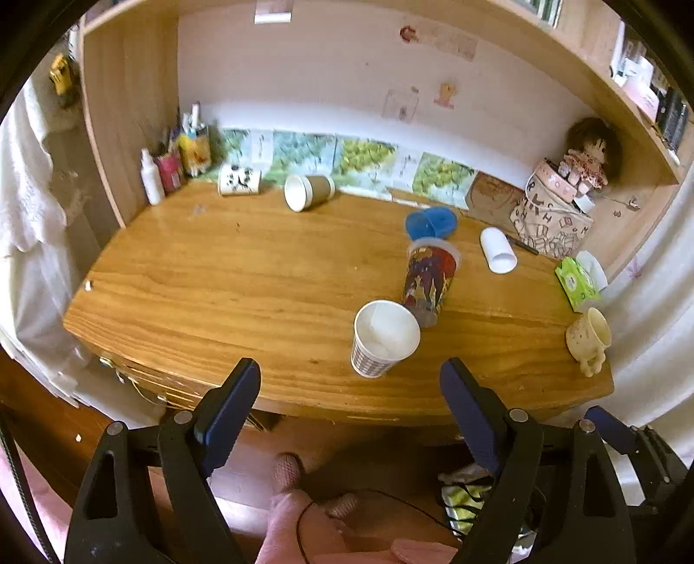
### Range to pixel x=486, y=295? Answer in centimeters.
44.4 cm

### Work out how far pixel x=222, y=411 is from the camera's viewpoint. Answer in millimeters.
76 mm

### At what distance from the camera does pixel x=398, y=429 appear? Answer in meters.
0.934 m

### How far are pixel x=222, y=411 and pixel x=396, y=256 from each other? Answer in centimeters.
42.2 cm

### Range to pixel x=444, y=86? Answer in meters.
0.421 m

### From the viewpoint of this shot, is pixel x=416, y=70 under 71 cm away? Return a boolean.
True

